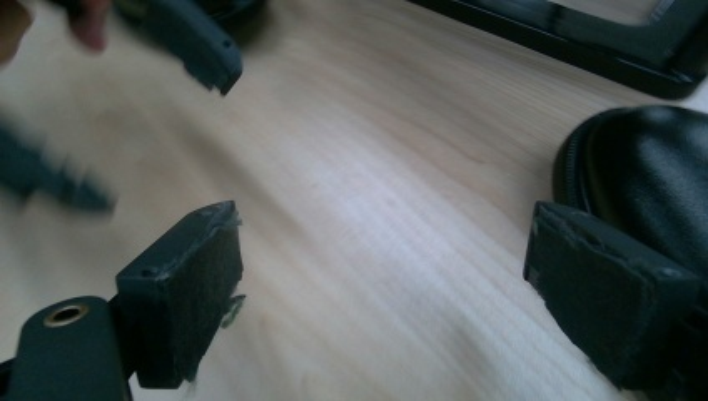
Operator: Along the viewing direction, how far away is the surface at (622, 124) in mm? Roughly is fine.
Robot: The camera is 133 millimetres from the surface at (622, 124).
Operator: Give me the range from the camera to the surface at (237, 206). I need it in mm. Roughly is fine.
Robot: The depth is 189 millimetres.
Operator: Which of the surface at (438, 84) and the surface at (515, 151) is at the front, depth-wise?
Robot: The surface at (515, 151) sits closer.
